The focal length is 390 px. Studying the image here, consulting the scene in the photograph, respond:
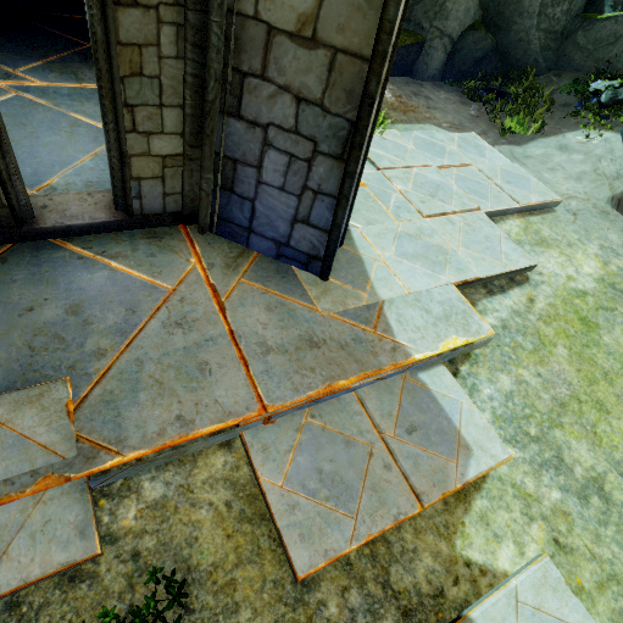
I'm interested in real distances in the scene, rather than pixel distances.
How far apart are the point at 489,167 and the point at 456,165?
727 mm

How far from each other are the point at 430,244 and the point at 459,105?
6.17 metres

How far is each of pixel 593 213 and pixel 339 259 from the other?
18.5ft

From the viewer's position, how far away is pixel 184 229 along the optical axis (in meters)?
4.08

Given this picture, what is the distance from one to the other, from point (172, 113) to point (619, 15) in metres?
10.4

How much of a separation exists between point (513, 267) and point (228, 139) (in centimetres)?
398

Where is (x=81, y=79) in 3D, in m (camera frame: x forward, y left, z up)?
(5.48, 3.36, 3.36)

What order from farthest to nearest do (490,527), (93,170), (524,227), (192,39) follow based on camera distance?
(524,227) → (93,170) → (490,527) → (192,39)

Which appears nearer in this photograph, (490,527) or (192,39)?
(192,39)

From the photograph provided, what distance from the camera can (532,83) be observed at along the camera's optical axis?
956cm

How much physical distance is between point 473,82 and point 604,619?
11.0 meters

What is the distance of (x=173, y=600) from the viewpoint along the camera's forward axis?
87.9 inches

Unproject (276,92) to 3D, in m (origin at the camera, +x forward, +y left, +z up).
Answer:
(2.98, 0.28, 1.68)

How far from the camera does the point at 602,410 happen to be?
433 centimetres

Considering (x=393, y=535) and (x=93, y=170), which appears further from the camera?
(x=93, y=170)

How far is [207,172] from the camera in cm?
356

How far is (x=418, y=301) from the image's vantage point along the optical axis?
14.2 ft

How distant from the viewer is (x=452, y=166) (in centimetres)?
688

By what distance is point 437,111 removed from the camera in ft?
29.1

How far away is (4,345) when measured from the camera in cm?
278

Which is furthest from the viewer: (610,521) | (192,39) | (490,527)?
(610,521)

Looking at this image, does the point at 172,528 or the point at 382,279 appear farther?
the point at 382,279

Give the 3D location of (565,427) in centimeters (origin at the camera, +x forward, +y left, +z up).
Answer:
(404, -250, -115)
